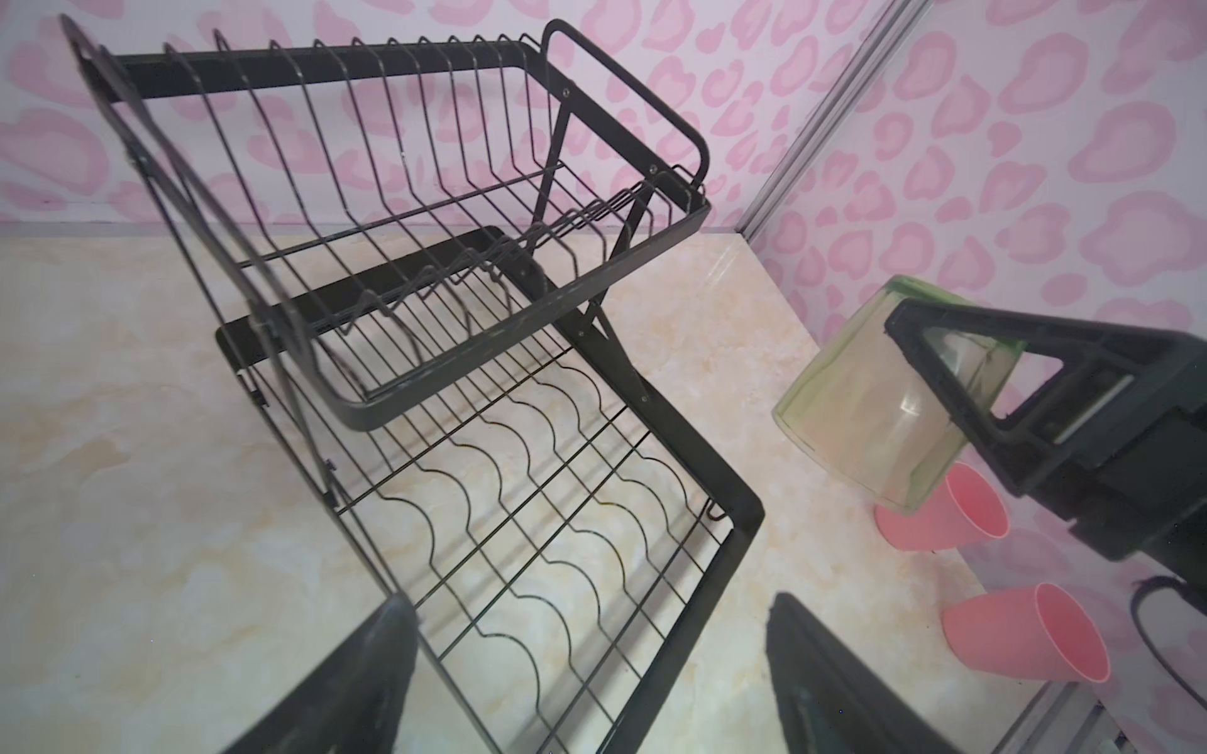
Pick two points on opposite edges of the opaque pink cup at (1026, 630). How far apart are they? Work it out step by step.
Actual size ≈ 8.5 cm
Opposite edges: (1023, 678), (1029, 587)
Apparent size = √((1029 - 1023)² + (678 - 587)²) = 91 px
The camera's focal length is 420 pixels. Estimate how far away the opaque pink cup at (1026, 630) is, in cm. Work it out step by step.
Distance from the camera = focal length · actual size / apparent size = 420 · 8.5 / 91 = 39.2 cm
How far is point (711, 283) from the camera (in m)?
0.68
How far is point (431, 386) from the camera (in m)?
0.17
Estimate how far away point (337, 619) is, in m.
0.31
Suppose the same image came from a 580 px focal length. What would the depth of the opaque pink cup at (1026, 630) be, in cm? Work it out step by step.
Distance from the camera = focal length · actual size / apparent size = 580 · 8.5 / 91 = 54.2 cm
